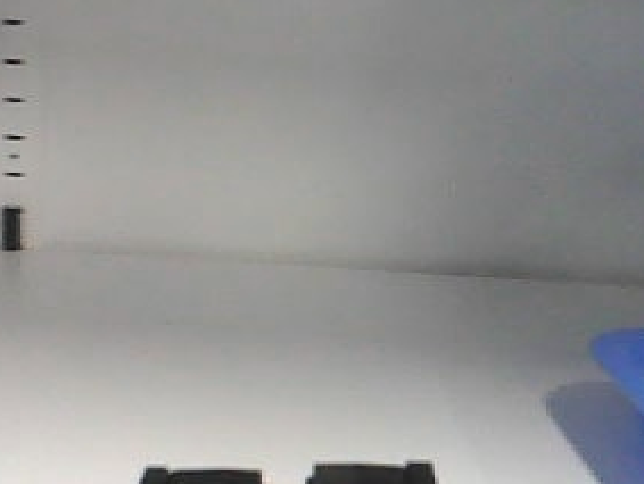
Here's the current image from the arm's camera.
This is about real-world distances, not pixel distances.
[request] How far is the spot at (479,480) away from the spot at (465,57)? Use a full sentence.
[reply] The segment joining the spot at (479,480) and the spot at (465,57) has a length of 0.29 metres.
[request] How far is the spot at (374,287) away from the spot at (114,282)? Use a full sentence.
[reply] The segment joining the spot at (374,287) and the spot at (114,282) has a length of 0.13 metres.
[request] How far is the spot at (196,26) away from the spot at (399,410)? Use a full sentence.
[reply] The segment joining the spot at (196,26) and the spot at (399,410) has a length of 0.25 metres.
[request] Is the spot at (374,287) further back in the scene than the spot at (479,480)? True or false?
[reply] true
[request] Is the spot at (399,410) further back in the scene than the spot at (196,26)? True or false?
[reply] false
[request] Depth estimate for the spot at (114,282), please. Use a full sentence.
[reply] The image puts the spot at (114,282) at a depth of 0.54 metres.
